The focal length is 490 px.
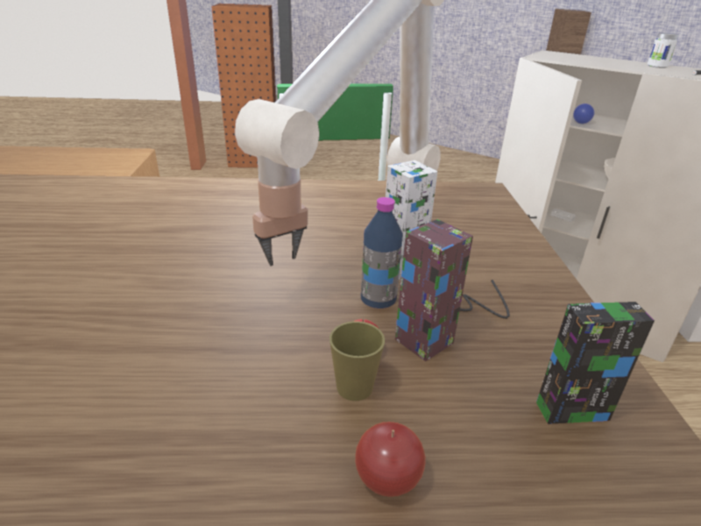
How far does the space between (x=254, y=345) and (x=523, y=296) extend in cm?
51.5

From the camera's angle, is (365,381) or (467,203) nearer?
(365,381)

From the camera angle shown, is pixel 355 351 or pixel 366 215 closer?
pixel 355 351

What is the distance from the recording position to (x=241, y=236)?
3.667 ft

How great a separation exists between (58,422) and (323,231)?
658mm

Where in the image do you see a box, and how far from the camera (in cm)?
(432,287), 71.5 cm

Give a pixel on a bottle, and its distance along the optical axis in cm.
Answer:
[381, 257], 84.4 cm

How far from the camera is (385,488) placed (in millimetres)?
550

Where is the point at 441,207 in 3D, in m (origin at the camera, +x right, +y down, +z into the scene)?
(0.237, -0.145, 1.285)

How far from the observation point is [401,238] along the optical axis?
2.776 feet

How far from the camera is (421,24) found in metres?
0.907

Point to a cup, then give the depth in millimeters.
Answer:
(356, 368), 665 millimeters

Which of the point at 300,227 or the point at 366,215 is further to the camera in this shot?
the point at 366,215

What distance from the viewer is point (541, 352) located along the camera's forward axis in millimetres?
811

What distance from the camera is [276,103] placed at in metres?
0.717

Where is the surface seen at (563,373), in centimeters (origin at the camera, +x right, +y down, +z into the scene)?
(27.6, 14.4, 63.8)

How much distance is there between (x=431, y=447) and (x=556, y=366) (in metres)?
0.199

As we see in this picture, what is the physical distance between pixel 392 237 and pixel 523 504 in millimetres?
434

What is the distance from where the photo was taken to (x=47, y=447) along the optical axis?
24.69 inches

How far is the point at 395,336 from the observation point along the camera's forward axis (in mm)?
823
